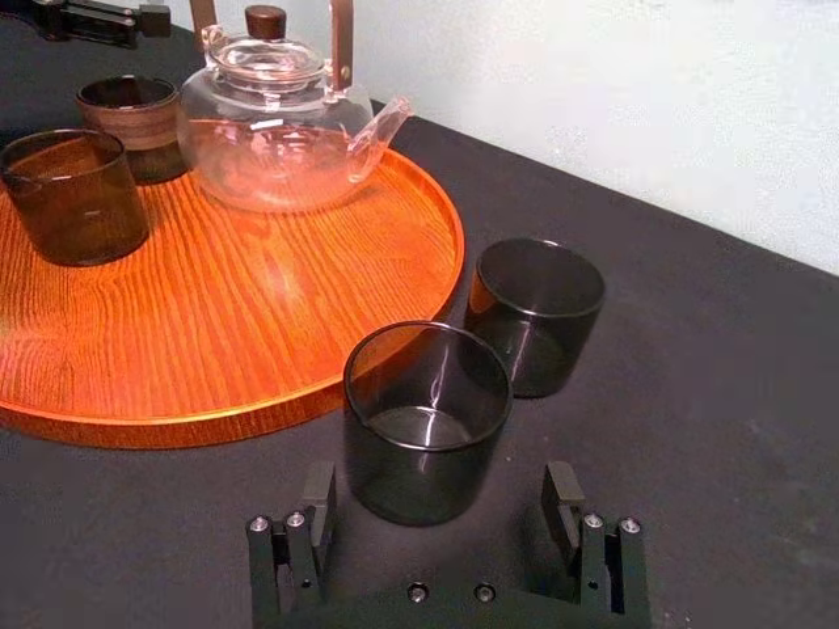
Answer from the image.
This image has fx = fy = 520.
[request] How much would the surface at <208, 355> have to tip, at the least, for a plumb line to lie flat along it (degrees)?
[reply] 89 deg
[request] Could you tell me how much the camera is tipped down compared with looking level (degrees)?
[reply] 41 deg
